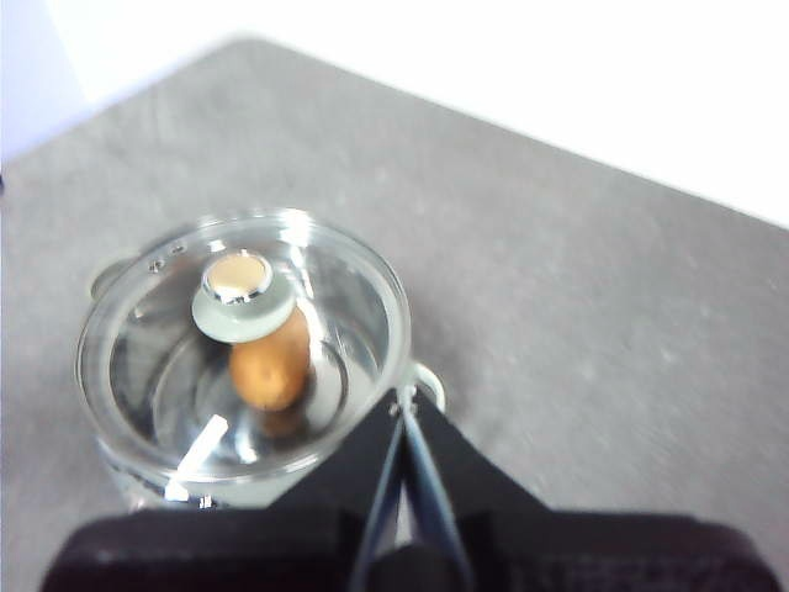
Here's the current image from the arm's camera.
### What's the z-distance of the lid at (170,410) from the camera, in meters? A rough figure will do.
0.47 meters

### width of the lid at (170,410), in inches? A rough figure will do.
9 inches

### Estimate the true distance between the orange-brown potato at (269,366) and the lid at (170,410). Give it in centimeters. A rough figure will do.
11 centimeters

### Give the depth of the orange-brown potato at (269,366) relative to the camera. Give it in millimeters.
433 millimeters

